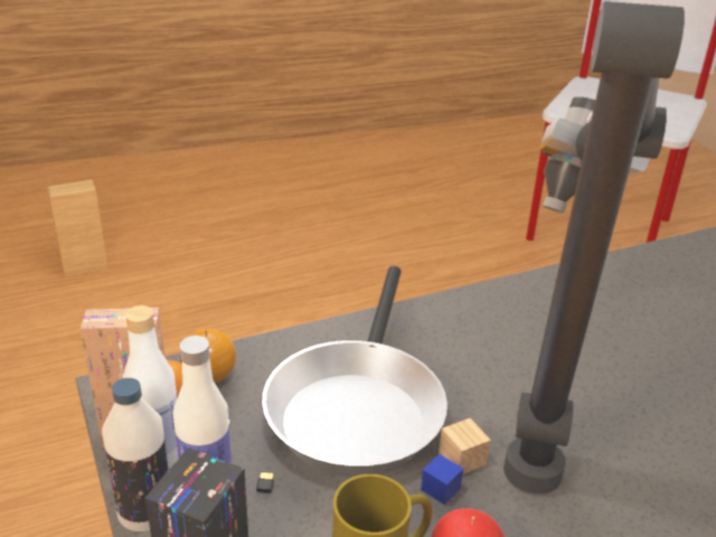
Comparing the bottle located at (133, 452) and the block located at (464, 445), the more distant object is the block.
The camera sees the pan located at (356, 401) at a depth of 112.2cm.
Point (373, 331) sits 118.4cm from the camera.
Taking depth into account, the pan located at (356, 401) and point (547, 294) are 42.3cm apart.
